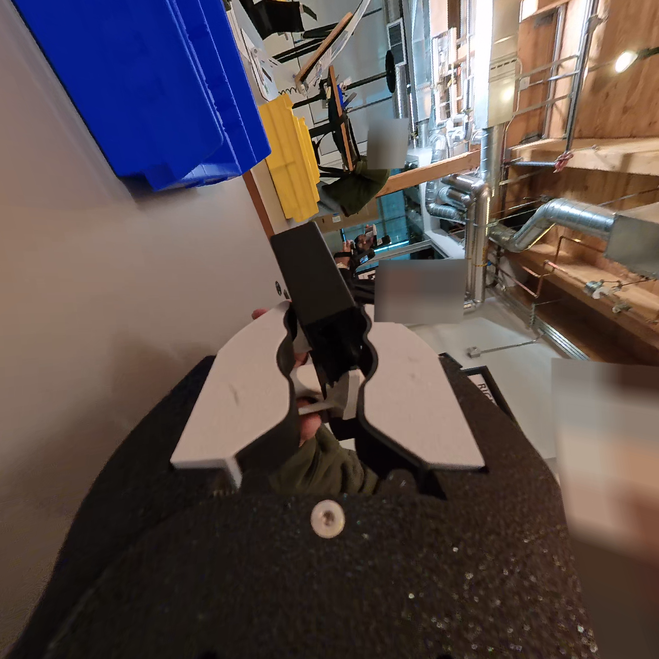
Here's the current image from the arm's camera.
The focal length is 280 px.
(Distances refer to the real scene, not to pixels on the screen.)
I'd like to know the distance between pixel (23, 123) and pixel (582, 144).
4.00 meters.
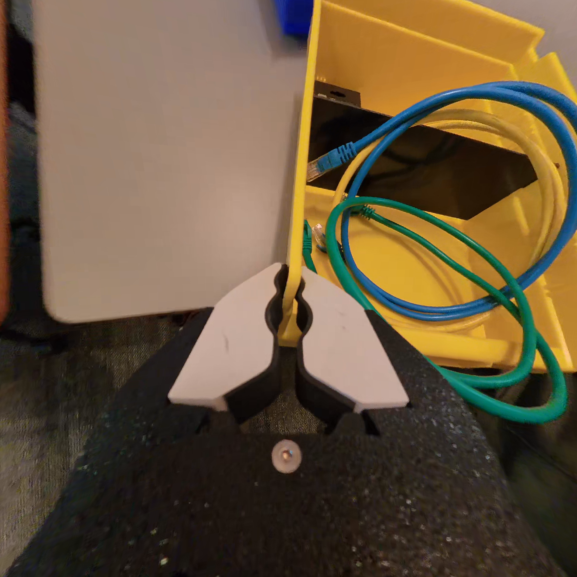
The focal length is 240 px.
I'd like to know the distance between pixel (13, 319) and pixel (190, 203).
1.00 meters.
